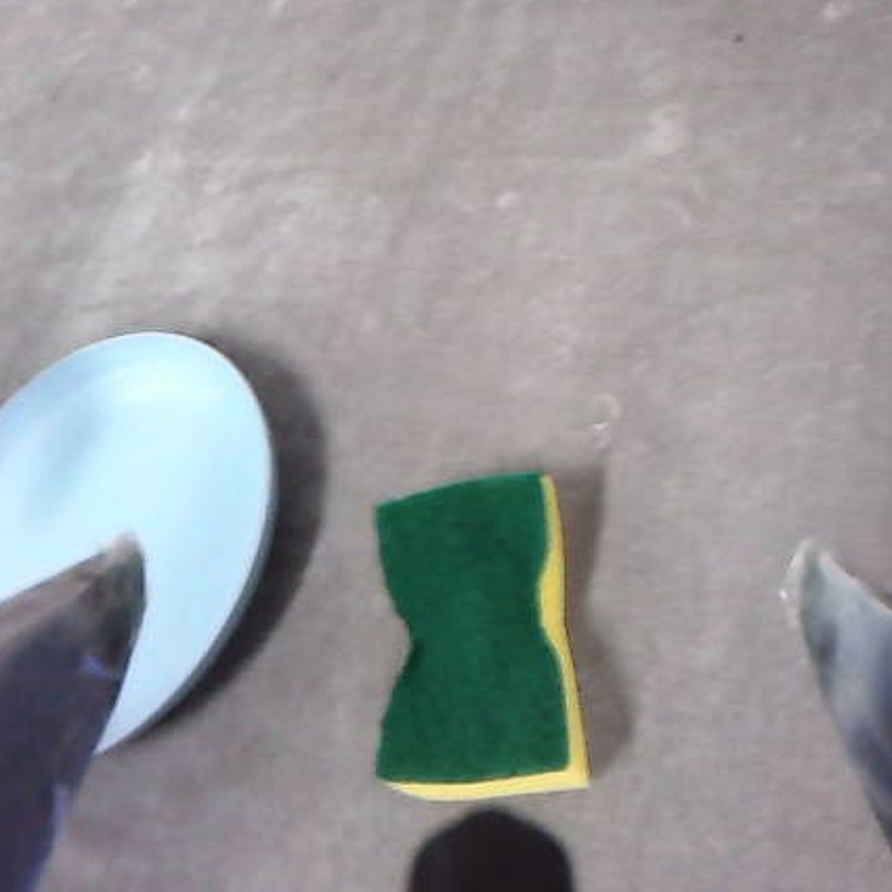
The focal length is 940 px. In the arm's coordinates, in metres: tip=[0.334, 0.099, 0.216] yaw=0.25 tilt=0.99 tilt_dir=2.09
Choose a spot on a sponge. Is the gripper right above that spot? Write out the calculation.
Sponge: pixel (485, 704)
Where the gripper would land: (717, 804)
Offset right in the image ≈ -0.064 m
Offset up in the image ≈ 0.027 m
Image right, in the arm's axes = (cos(yaw), sin(yaw)) = (cos(0.25), sin(0.25)) = (0.969, 0.247)
Image up, in the arm's axes = (-sin(yaw), cos(yaw)) = (-0.247, 0.969)
Move = offset right × image right + offset up × image up = -0.064 × (0.969, 0.247) + 0.027 × (-0.247, 0.969) = (-0.069, 0.010) m
New position = tip + move = (0.334, 0.099) + (-0.069, 0.010) = (0.265, 0.109) m
Length of the move = √((-0.069)² + 0.010²) = 0.070 m
Lined up (within 0.02 m)? 0.070 ≥ 0.02, so no
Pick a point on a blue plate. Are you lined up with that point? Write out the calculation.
Blue plate: pixel (139, 435)
Where the gripper would land: (717, 804)
Offset right in the image ≈ -0.251 m
Offset up in the image ≈ 0.176 m
Image right, in the arm's axes = (cos(yaw), sin(yaw)) = (cos(0.25), sin(0.25)) = (0.969, 0.247)
Image up, in the arm's axes = (-sin(yaw), cos(yaw)) = (-0.247, 0.969)
Move = offset right × image right + offset up × image up = -0.251 × (0.969, 0.247) + 0.176 × (-0.247, 0.969) = (-0.287, 0.109) m
New position = tip + move = (0.334, 0.099) + (-0.287, 0.109) = (0.047, 0.208) m
Length of the move = √((-0.287)² + 0.109²) = 0.307 m
Lined up (within 0.02 m)? 0.307 ≥ 0.02, so no
